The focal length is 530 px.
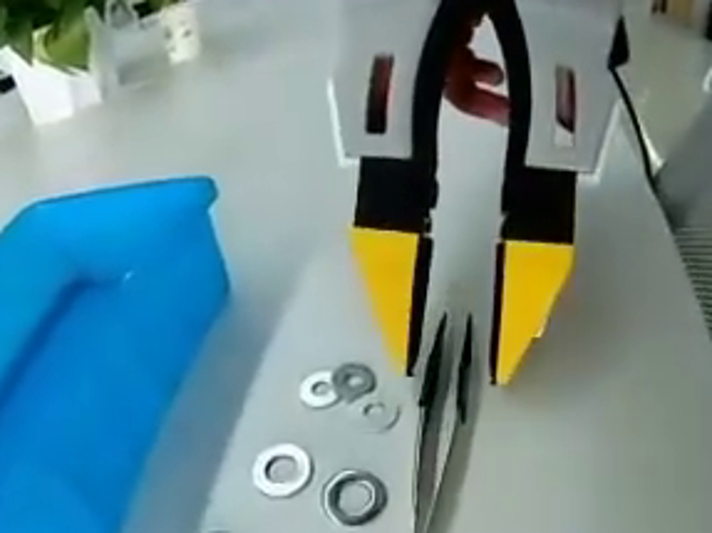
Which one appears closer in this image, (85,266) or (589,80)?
(589,80)

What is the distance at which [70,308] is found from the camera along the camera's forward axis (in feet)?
0.800

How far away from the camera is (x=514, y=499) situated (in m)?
0.138

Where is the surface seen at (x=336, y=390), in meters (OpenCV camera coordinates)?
(-0.007, 0.043, 0.181)

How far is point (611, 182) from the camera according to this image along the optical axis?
0.278 meters

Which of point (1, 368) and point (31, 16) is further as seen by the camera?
point (31, 16)

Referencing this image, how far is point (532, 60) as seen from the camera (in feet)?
0.461

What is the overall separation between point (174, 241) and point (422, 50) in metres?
0.110

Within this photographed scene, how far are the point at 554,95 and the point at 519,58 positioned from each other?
1.7 cm

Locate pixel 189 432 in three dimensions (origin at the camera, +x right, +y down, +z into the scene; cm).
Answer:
(-6.1, 5.7, 17.4)

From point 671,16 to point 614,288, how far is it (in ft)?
17.106

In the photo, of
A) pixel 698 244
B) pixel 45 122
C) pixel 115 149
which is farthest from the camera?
pixel 45 122

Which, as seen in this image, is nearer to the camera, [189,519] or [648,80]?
[189,519]

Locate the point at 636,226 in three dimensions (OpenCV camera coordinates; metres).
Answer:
(0.141, -0.026, 0.241)

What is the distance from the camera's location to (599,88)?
0.447 ft

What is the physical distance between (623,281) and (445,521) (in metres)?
0.137

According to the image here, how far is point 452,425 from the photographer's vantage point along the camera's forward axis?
6.40 inches

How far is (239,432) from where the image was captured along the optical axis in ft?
0.563

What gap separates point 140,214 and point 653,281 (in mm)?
232

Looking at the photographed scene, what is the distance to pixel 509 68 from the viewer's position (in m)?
0.152

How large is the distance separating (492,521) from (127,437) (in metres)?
0.120

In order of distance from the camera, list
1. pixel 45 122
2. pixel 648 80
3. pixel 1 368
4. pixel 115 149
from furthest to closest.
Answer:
1. pixel 648 80
2. pixel 45 122
3. pixel 115 149
4. pixel 1 368

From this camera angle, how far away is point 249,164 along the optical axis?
1.127 ft
